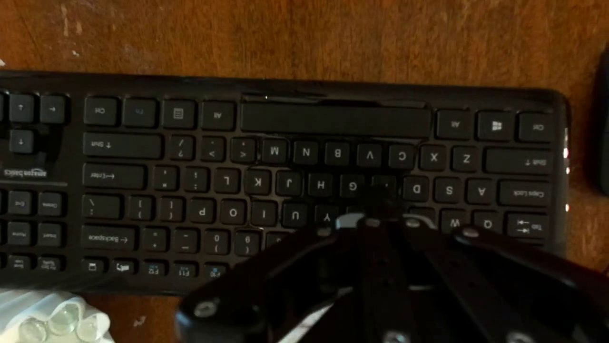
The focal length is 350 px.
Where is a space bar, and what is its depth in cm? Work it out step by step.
Location: (379, 122)
Edges: (241, 116), (430, 123)
Span in the image = sqrt((430 - 241)**2 + (123 - 116)**2) = 189 px
Physical span ~ 11.2 cm
Depth = focal length * physical span / span in the image = 350 * 11.2 / 189 = 20.7 cm
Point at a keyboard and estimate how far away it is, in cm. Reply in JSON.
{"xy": [168, 170], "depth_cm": 21.1}
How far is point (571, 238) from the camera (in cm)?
22.7
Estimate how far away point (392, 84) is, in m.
0.210
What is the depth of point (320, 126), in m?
0.207
